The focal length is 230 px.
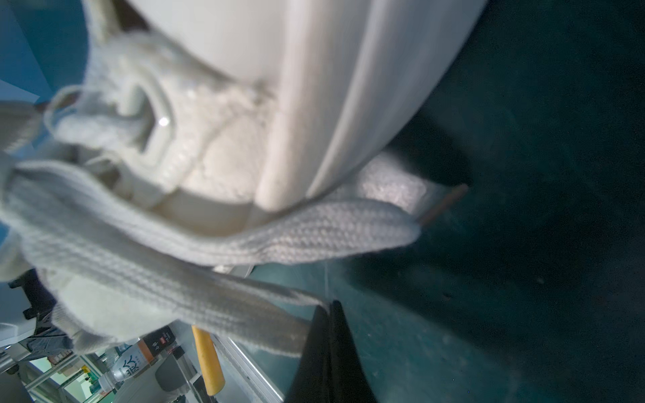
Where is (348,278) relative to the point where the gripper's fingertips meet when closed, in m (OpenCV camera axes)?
(0.012, -0.009, 0.012)

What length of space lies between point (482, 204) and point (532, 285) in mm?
25

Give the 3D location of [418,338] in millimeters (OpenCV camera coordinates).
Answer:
(39, 60, 94)

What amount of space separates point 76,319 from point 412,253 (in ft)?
0.417

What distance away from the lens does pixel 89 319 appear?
0.084m

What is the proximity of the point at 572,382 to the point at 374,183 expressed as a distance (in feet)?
0.254

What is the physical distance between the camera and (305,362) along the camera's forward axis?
0.066m

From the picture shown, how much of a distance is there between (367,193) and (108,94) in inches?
2.87

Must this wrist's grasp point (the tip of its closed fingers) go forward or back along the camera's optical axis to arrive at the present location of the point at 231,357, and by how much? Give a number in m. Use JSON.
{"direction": "forward", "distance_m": 0.234}

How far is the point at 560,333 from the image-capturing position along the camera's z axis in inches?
2.44

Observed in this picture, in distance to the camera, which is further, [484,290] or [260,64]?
[484,290]

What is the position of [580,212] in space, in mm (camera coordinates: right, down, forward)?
(57, 6, 51)

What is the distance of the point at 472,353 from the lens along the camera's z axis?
81 mm

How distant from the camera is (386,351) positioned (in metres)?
0.110

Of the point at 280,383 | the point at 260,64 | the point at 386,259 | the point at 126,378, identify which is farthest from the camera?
the point at 126,378

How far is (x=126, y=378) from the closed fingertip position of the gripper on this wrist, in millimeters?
850

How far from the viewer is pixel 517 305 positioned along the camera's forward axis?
0.216 ft

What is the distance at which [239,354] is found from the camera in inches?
11.59

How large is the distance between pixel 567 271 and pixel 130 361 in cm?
91.1

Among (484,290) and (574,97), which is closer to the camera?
(574,97)

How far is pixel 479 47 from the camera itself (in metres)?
0.050

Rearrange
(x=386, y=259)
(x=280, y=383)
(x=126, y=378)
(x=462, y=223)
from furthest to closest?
(x=126, y=378) > (x=280, y=383) > (x=386, y=259) > (x=462, y=223)

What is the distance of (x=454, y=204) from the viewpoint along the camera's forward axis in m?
0.066

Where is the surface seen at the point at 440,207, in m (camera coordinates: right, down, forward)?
(0.035, 0.006, 0.068)

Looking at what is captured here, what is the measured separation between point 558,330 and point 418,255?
0.038 meters

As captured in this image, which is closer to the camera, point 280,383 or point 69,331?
point 69,331

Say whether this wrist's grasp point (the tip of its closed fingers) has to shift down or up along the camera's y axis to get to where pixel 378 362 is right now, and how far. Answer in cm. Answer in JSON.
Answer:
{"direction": "down", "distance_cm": 3.6}
